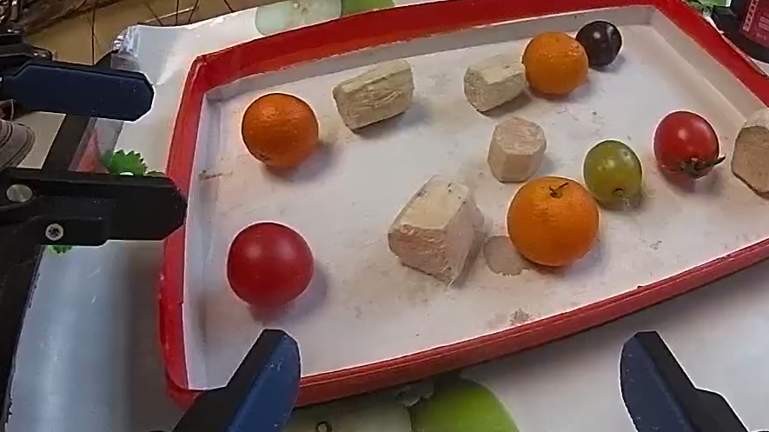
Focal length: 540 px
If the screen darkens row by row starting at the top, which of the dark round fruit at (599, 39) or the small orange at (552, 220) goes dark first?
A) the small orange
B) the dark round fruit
B
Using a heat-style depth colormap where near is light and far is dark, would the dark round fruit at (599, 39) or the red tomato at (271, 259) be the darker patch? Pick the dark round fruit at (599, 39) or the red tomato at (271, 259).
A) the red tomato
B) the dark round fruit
B
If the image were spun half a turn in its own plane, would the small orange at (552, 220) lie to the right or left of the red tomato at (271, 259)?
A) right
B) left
B
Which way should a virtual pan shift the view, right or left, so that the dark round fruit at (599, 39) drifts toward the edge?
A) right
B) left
B
